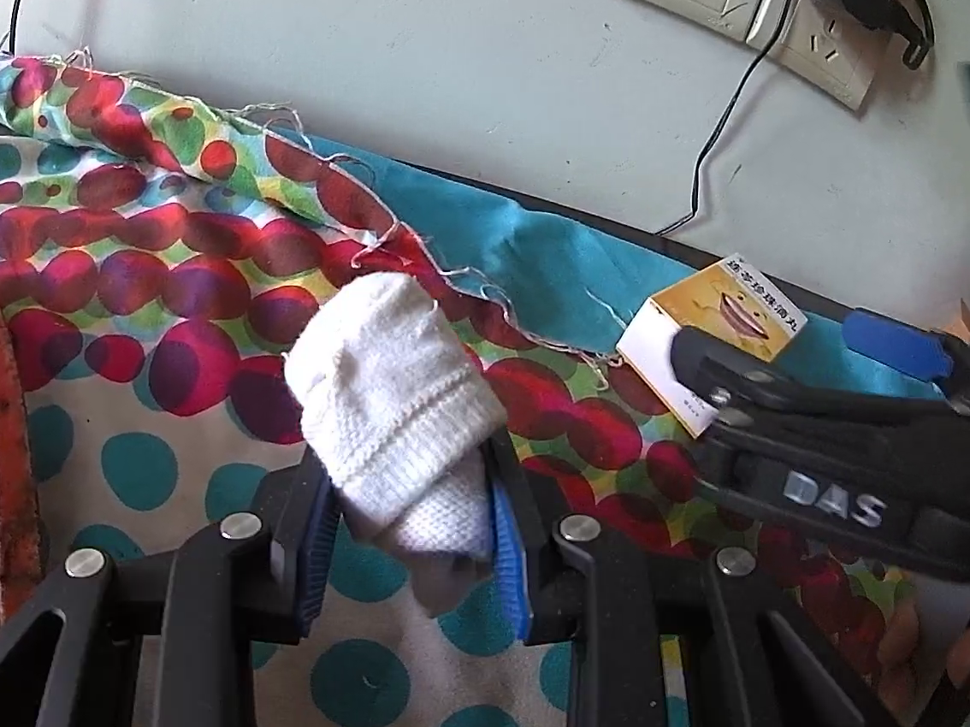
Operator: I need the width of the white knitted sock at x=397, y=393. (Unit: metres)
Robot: around 0.035 metres
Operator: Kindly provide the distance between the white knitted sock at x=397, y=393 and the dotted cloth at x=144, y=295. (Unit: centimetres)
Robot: around 11.9 centimetres
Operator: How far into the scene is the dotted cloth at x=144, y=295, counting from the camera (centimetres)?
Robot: around 16.9 centimetres
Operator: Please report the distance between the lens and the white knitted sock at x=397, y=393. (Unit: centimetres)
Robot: around 9.4 centimetres
